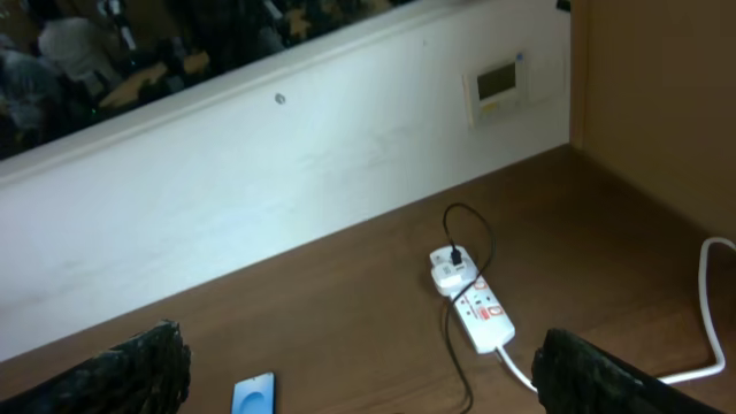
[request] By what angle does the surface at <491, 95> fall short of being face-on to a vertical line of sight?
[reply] About 90 deg.
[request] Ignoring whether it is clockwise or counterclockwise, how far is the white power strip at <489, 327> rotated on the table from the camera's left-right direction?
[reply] About 73 deg.
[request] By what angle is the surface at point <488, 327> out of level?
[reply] About 2 deg.
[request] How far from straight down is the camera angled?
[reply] About 52 deg.
